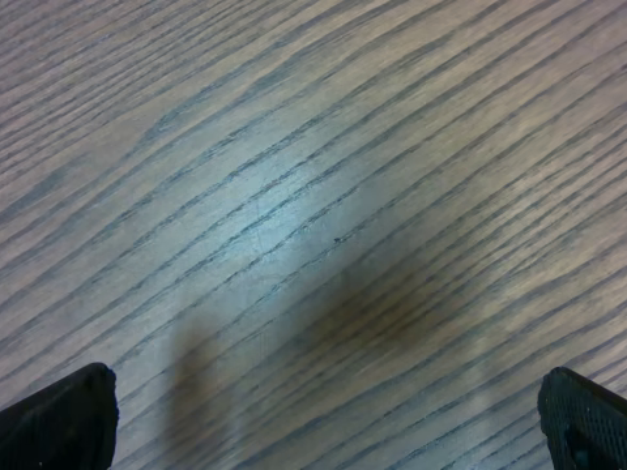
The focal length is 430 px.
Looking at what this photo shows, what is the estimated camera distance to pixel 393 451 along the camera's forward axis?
5.64 inches

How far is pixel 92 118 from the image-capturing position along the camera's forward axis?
0.514 ft

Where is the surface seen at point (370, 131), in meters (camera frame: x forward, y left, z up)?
(0.152, -0.021, 0.038)

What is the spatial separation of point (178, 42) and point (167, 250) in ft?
0.250

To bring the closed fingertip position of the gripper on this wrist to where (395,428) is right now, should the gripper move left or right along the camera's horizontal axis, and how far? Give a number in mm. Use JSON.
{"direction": "right", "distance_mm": 23}

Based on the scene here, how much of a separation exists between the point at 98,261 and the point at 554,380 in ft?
0.472

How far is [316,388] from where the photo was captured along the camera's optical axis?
146 millimetres

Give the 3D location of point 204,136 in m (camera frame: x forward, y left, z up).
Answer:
(0.154, 0.039, 0.035)

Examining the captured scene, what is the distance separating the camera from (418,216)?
0.489 feet

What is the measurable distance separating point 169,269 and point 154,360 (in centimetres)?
3.2

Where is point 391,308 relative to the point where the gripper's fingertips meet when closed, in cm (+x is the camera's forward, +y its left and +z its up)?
(5.2, -2.2, 0.9)

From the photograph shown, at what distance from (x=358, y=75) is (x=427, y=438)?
13.1 cm

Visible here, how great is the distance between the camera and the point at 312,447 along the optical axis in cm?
14.5

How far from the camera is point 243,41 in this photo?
0.157 metres

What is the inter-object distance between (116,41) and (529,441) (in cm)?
20.6

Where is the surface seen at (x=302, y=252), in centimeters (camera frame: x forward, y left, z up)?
(15.0, 0.4, -0.6)

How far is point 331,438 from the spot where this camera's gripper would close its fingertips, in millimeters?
61

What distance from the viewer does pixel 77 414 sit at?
0.271 feet

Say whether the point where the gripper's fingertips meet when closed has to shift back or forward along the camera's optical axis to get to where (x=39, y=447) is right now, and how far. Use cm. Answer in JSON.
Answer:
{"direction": "back", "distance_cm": 2.2}

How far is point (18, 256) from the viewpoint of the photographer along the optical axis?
15.4 cm

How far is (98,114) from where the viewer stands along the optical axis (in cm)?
15.7

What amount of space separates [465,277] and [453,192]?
0.030m
